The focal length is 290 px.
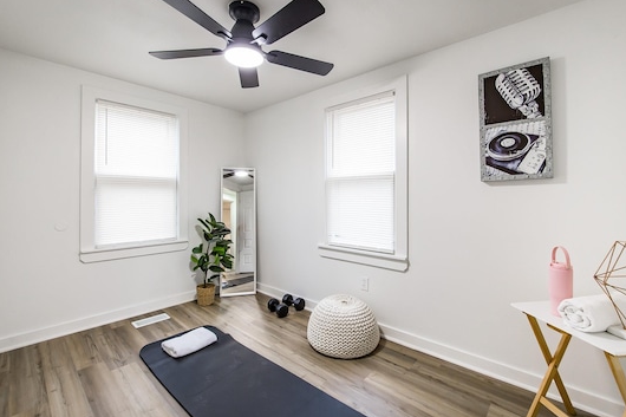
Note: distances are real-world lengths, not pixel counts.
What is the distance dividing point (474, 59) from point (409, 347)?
2398mm

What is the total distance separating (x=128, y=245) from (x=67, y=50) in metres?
1.87

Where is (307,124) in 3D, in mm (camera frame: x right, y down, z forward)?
(-56, -977, 3349)

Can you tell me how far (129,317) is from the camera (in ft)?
10.3

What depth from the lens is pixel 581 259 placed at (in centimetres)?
177

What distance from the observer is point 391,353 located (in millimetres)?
2463

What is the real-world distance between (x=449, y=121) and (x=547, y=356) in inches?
66.0

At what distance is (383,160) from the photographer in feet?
9.03

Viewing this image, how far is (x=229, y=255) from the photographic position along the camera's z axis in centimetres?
377

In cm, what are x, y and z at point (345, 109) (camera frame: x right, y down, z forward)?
(35, -104, 302)

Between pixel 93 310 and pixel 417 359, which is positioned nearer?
pixel 417 359

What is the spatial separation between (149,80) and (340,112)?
2.04m

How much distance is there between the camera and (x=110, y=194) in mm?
3095

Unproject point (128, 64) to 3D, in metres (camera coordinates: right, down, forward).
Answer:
(-1.70, -1.33, 2.68)

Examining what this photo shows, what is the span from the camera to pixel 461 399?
1880 mm

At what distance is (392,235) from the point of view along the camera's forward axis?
269 centimetres

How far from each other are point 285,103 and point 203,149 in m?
1.20

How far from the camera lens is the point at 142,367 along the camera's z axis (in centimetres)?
225

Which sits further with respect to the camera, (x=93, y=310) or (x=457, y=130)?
(x=93, y=310)

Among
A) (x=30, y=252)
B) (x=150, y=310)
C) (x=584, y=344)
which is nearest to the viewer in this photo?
(x=584, y=344)

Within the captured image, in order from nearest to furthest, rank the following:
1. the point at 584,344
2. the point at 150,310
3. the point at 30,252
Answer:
the point at 584,344, the point at 30,252, the point at 150,310

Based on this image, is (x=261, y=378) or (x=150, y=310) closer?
(x=261, y=378)

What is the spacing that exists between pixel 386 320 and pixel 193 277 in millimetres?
2405
